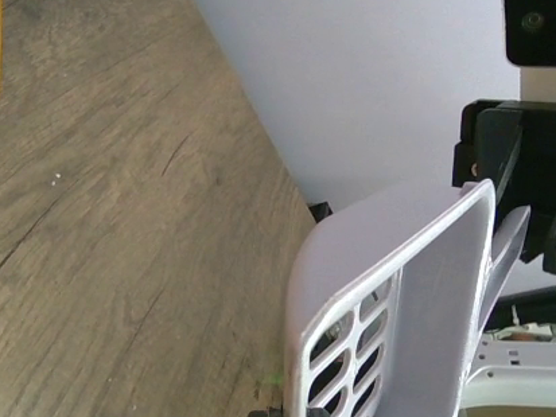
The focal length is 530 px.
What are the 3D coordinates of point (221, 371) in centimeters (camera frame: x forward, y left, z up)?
(44.6, 4.9, -14.1)

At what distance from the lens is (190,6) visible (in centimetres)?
59.5

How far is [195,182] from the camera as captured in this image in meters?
0.500

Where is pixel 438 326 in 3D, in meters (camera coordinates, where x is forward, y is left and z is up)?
(0.143, -0.044, -0.033)

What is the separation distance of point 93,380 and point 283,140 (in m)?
0.486

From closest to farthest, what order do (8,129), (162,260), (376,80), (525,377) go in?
(8,129) < (162,260) < (525,377) < (376,80)

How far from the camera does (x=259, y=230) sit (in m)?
0.585

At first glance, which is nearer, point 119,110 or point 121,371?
point 121,371

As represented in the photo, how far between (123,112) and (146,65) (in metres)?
0.072

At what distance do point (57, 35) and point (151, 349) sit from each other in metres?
0.238

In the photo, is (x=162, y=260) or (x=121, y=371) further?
(x=162, y=260)

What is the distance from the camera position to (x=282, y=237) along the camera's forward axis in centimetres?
63.1

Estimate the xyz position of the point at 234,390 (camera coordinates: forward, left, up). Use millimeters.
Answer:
(454, 38, -161)

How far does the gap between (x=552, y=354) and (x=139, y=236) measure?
1.269 ft

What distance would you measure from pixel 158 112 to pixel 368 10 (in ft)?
0.988

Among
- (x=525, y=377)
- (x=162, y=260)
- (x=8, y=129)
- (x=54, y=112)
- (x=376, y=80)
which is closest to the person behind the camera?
(x=8, y=129)

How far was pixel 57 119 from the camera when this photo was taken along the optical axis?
0.368m

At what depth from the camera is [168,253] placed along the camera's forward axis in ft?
1.417

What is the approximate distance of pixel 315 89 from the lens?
0.700 m

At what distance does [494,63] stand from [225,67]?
322 mm

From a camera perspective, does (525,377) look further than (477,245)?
Yes

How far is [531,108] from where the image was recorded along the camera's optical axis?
0.779 ft

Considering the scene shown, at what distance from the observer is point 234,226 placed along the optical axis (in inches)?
21.20
